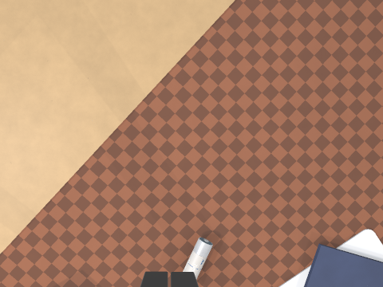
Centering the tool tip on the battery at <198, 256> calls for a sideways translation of 34 millimeters right.
